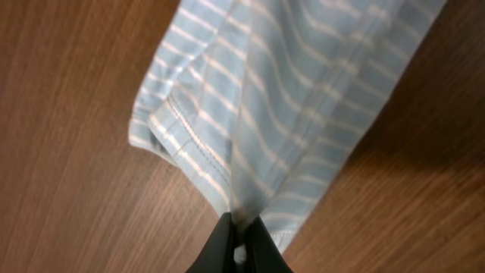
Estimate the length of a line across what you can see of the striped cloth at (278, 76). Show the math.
Actual span ≈ 12.4 cm
Edges: (175, 16), (367, 128)
Span in pixels = √((367 − 175)² + (128 − 16)²) = 222 px
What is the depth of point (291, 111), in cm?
12.7
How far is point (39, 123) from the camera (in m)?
0.188
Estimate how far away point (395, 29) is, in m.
0.119
